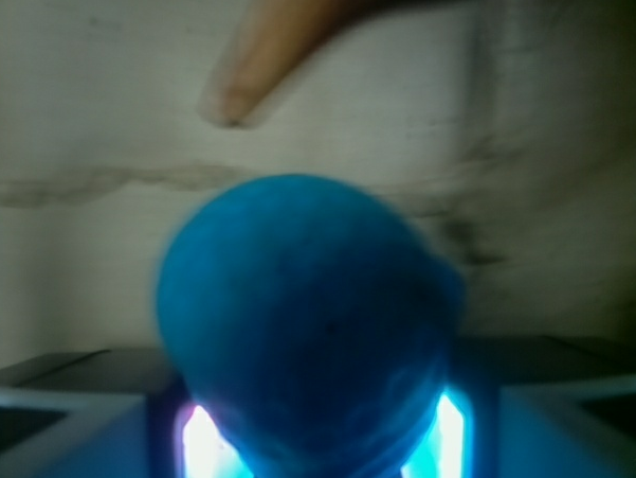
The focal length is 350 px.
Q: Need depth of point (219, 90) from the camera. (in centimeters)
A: Point (219, 90) sits about 5.9 centimeters away.
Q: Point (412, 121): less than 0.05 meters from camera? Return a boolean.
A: false
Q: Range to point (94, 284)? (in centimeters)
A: Close to 5.9 centimeters.
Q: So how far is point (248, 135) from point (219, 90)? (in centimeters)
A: About 0.9 centimeters.
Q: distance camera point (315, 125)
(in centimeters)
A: Point (315, 125) sits about 6.2 centimeters away.
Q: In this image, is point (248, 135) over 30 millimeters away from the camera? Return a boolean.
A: true
